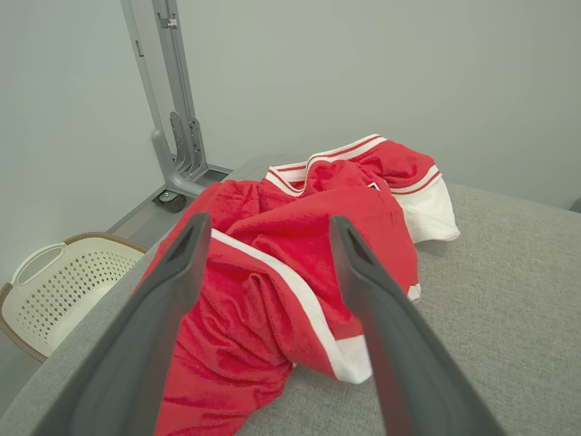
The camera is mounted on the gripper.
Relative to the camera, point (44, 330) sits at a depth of 52.2 cm.
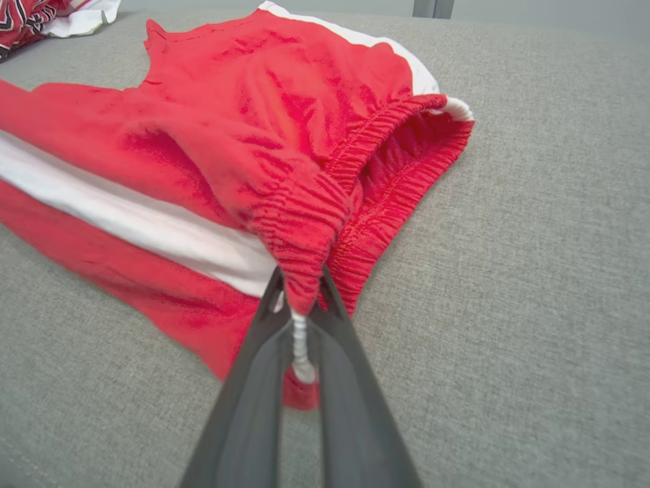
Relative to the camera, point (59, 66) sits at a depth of 29.6 cm.
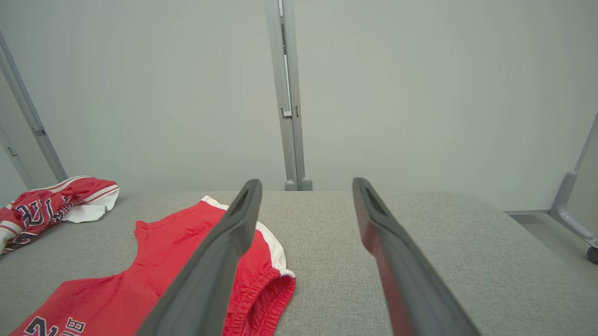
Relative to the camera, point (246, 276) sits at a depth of 25.5 cm.
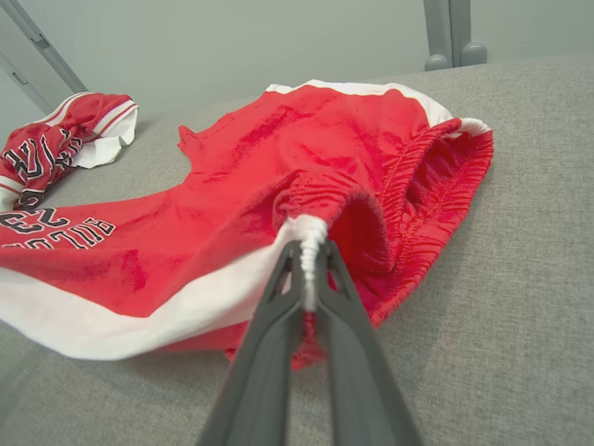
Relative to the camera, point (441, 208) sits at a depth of 17.5 cm.
